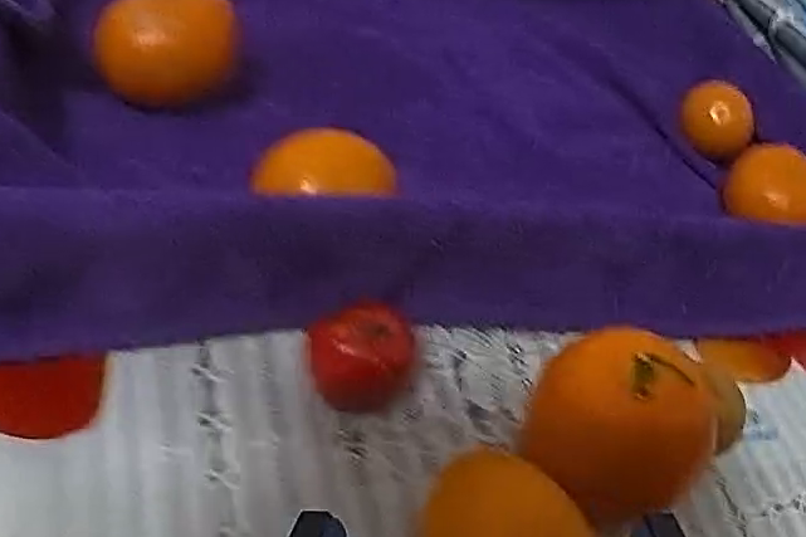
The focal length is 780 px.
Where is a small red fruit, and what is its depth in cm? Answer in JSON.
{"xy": [361, 354], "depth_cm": 15.6}
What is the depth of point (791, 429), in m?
0.222
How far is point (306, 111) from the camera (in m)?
0.226
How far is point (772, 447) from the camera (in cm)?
21.2
